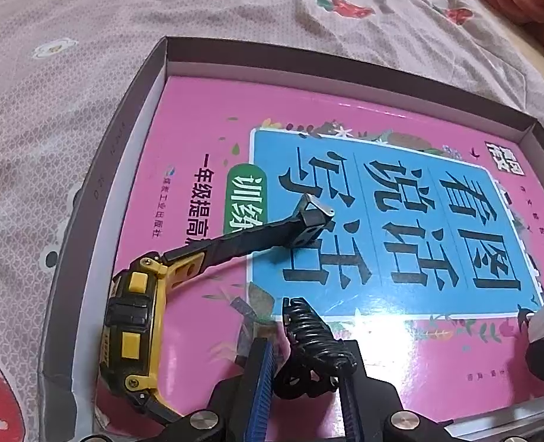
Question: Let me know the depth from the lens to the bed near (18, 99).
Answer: 18.7 centimetres

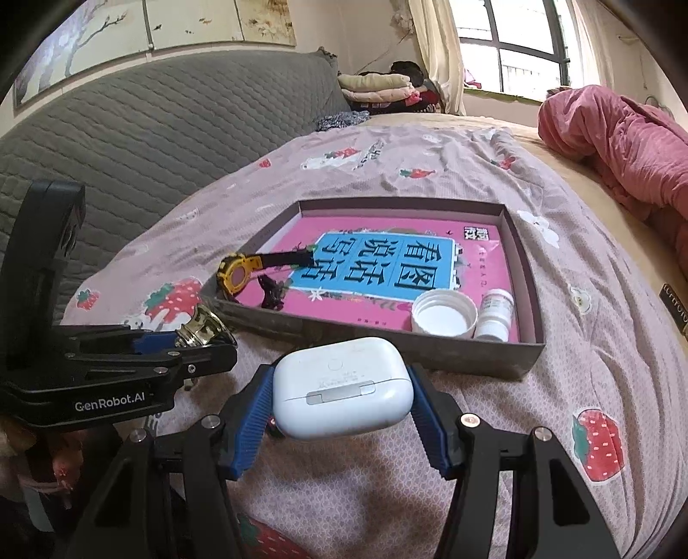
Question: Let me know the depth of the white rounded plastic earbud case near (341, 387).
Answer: 9.9 centimetres

